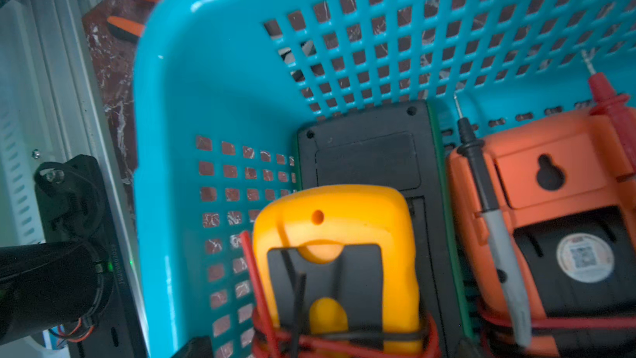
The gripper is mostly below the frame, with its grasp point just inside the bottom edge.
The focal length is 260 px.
the orange meter @ (566, 166) from gripper fingertips (cm) = 13
up/down move to align with the black-backed meter @ (366, 150) (tool frame) (cm; count down as positive) = -5
the black-backed meter @ (366, 150) sideways distance from gripper (cm; positive means right) = +2
fingers to the black-backed meter @ (366, 150) forward along the gripper's pointing direction (cm) = 8
